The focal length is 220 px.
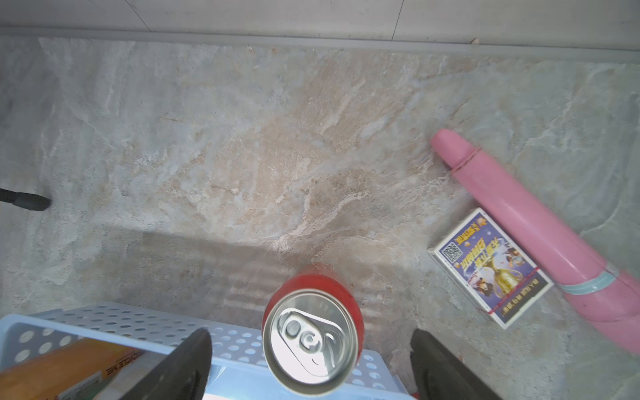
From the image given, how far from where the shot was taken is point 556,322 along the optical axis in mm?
214

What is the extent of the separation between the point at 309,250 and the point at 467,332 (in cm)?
17.4

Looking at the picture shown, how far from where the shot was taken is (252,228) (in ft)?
0.847

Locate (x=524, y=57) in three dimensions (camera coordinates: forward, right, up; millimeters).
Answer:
(250, 238, 160)

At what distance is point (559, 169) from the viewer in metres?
0.231

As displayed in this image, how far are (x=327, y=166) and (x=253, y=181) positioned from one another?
0.088 metres

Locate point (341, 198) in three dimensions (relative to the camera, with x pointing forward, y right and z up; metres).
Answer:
(0.250, 0.035, 0.014)

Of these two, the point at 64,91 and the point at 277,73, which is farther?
the point at 64,91

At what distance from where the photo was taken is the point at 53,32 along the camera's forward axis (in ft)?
1.036

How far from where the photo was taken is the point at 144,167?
0.282 metres

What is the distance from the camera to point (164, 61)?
29.6 cm

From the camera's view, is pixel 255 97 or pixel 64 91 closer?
pixel 255 97

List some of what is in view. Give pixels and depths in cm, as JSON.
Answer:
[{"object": "upright red cola can", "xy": [310, 342], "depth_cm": 12.8}]

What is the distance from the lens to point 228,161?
271 mm

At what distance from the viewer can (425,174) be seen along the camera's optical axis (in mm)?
243

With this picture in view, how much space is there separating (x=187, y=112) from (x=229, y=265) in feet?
0.617

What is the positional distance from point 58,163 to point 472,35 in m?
0.529

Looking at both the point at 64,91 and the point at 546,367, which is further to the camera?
the point at 64,91
